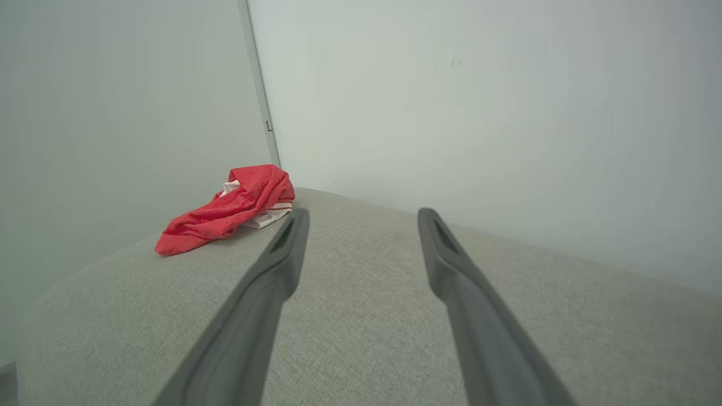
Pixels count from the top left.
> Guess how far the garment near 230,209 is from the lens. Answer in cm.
It's 45.2 cm away.
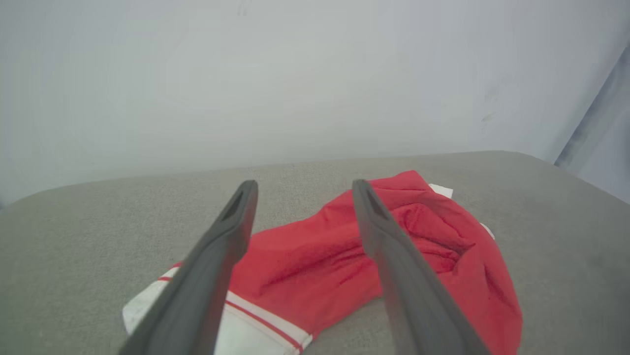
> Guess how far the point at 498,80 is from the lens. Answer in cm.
It's 70.0 cm away.
